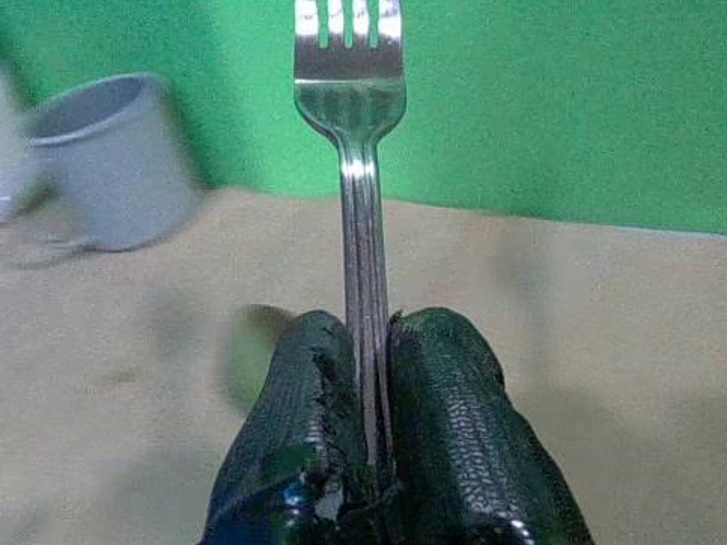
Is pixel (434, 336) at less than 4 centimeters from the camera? No.
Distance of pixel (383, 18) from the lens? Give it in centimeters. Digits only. 12.7
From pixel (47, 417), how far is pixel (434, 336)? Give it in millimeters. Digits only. 236
